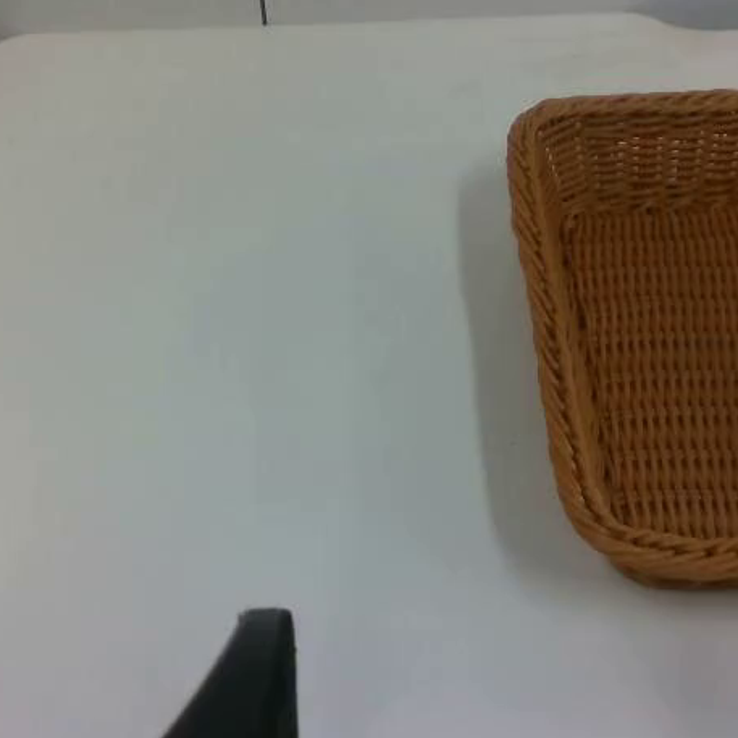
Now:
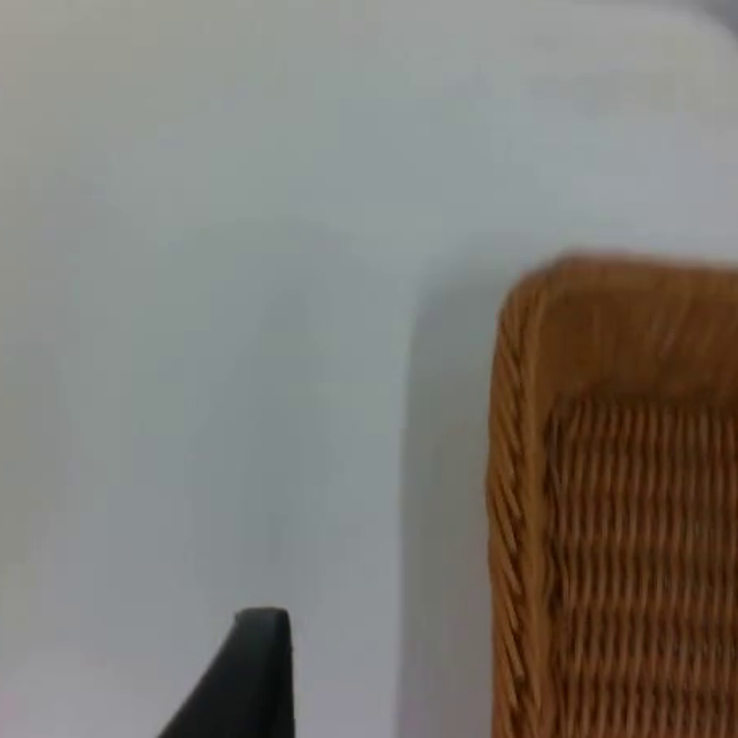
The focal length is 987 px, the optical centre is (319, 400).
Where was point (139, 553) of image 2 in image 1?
[284, 320]
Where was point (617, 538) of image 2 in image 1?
[621, 285]
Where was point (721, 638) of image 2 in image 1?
[708, 331]
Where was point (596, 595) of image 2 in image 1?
[611, 318]
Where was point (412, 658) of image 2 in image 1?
[482, 359]
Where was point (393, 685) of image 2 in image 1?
[470, 374]
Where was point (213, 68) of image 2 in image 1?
[303, 88]
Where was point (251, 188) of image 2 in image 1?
[335, 140]
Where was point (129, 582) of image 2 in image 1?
[279, 334]
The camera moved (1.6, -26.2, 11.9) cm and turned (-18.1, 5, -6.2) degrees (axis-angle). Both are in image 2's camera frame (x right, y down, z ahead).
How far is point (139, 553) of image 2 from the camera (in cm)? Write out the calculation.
Match in image 1: (284, 320)
Lens distortion: small
Corrected for the turn = (284, 320) rotated by (18.1, -5, 6.2) degrees = (218, -24)
Shift in y = -24 - 553 = -577 px
Pixels from centre = -24 - 400 = -424 px
Depth = (focal length * move down - pixels from centre * move ahead) / shift = (987 * (-26.2) - (-424) * 11.9) / (-577) = (-25859.4 - (-5045.6)) / (-577) = -20813.8 / (-577) = 36.1 cm
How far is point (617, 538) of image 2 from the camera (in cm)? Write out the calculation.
Match in image 1: (621, 285)
Lens distortion: small
Corrected for the turn = (621, 285) rotated by (18.1, -5, 6.2) degrees = (579, -15)
Shift in y = -15 - 538 = -553 px
Pixels from centre = -15 - 400 = -415 px
Depth = (focal length * move down - pixels from centre * move ahead) / shift = (987 * (-26.2) - (-415) * 11.9) / (-553) = (-25859.4 - (-4938.5)) / (-553) = -20920.9 / (-553) = 37.8 cm
